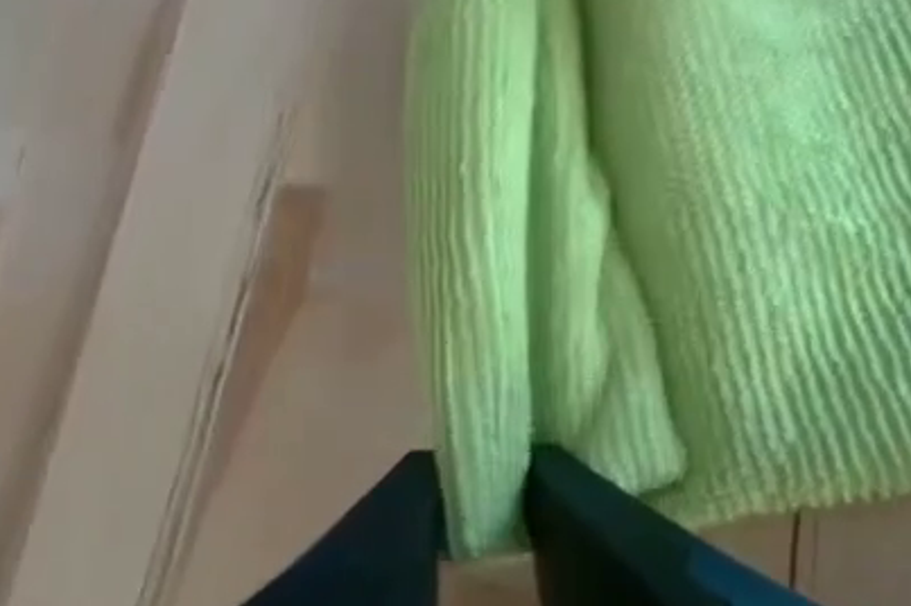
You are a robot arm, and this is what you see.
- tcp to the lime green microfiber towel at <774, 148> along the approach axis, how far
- 0.008 meters
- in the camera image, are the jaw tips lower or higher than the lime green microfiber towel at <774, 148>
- lower
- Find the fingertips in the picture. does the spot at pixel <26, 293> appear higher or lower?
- higher
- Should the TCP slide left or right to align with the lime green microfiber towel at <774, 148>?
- right
